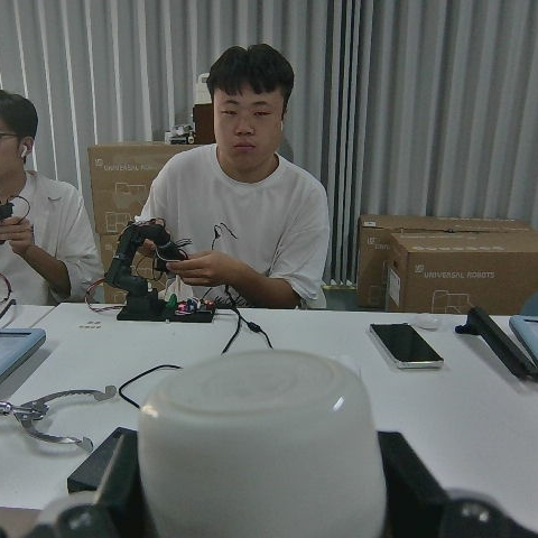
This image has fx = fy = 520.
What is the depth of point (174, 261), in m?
1.301
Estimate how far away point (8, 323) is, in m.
1.070
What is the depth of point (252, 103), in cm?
119.9
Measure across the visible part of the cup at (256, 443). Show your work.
True size: about 5.5 cm
Endpoints: (139, 443), (377, 443)
Apparent size = 377 - 139 = 238 px
